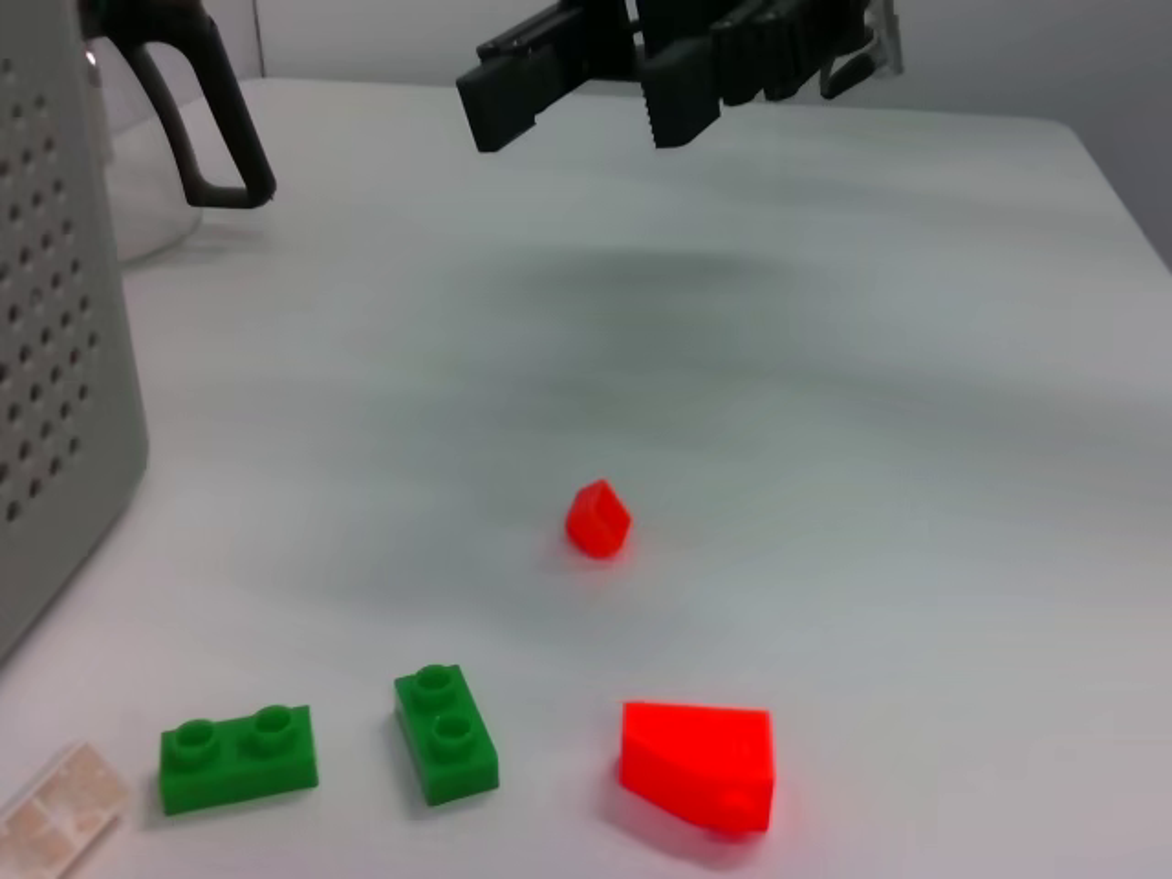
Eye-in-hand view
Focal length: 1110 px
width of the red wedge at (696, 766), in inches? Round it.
1 inch.
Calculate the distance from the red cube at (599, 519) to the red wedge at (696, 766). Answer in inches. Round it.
4 inches.
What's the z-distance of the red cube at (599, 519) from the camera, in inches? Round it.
12 inches.
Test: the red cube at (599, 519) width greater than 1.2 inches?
No.
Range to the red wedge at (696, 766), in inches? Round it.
9 inches.
